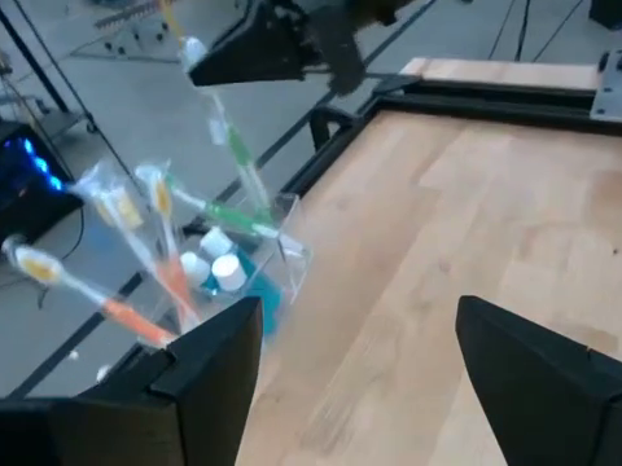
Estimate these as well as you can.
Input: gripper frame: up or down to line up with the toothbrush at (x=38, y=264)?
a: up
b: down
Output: b
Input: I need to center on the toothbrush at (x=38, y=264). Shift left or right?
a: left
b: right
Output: a
